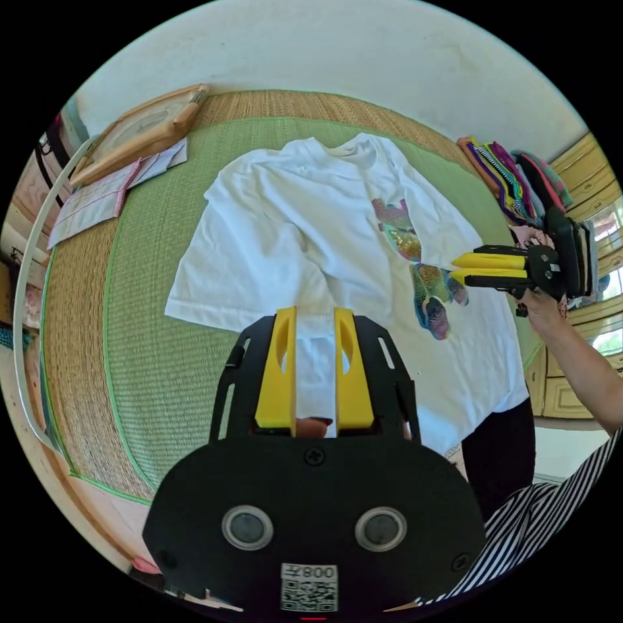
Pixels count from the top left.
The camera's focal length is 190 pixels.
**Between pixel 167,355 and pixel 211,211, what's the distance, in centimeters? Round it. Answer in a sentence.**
Pixel 167,355 and pixel 211,211 sit about 21 centimetres from each other.

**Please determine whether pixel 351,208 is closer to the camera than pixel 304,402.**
No

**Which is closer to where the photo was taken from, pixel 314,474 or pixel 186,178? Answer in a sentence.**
Of pixel 314,474 and pixel 186,178, nearest the camera position is pixel 314,474.

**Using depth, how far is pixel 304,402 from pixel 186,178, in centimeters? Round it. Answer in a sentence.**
The Euclidean distance from pixel 304,402 to pixel 186,178 measures 41 centimetres.

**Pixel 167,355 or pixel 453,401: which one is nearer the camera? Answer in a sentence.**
When pixel 167,355 and pixel 453,401 are compared by distance to the camera, the closer is pixel 167,355.

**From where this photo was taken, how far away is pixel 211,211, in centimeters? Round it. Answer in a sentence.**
The picture puts pixel 211,211 at a depth of 23 centimetres.

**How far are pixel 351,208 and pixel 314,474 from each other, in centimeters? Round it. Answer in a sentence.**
Pixel 314,474 lies at a distance from pixel 351,208 of about 32 centimetres.

